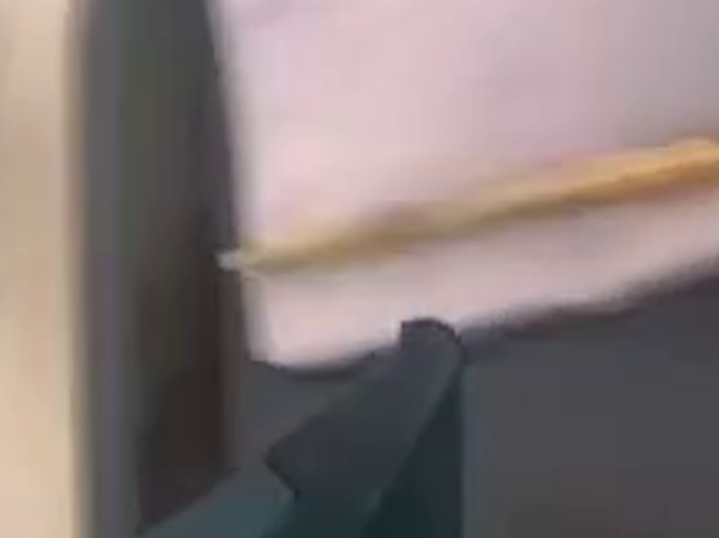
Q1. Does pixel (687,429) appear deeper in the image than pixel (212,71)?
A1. No

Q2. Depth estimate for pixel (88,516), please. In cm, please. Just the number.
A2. 20.5

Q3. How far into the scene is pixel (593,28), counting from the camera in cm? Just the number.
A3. 20.4

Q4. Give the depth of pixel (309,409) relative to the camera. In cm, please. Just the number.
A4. 20.4

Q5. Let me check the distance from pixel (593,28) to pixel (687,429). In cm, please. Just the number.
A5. 7.8

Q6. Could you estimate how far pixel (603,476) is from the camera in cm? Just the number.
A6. 19.1

